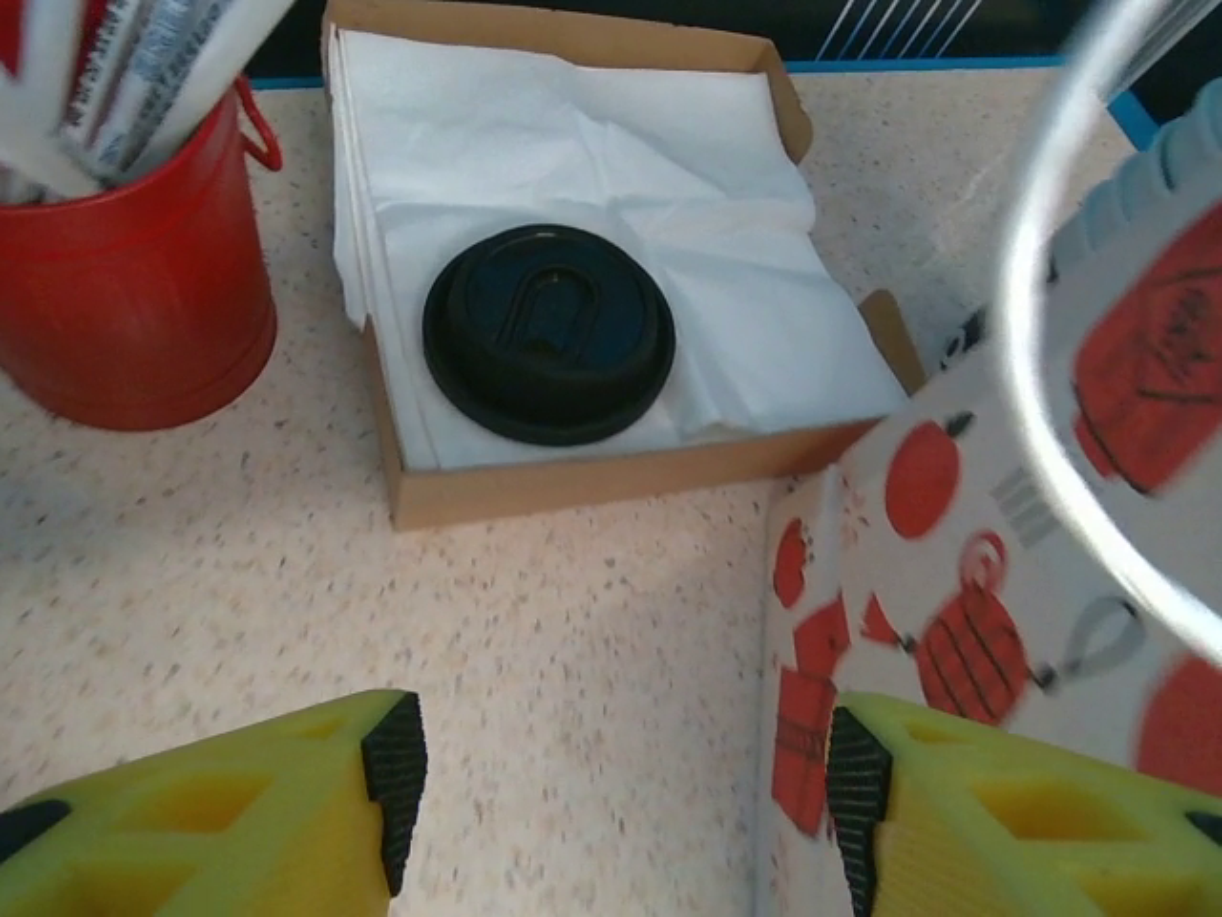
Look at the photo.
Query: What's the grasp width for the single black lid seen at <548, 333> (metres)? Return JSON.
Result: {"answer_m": 0.089}
